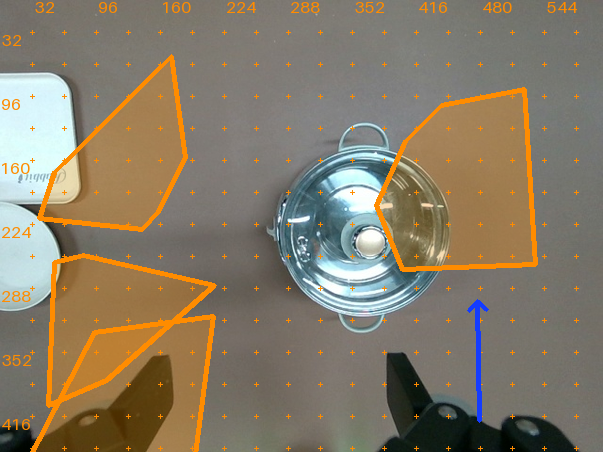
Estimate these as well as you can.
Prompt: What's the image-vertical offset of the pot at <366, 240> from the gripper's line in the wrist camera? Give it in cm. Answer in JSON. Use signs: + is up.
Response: {"up_cm": 0.6}

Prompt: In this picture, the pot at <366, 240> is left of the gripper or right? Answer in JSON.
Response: {"value": "right"}

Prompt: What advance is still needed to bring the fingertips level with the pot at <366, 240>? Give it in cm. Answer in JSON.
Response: {"value_cm": 31.3}

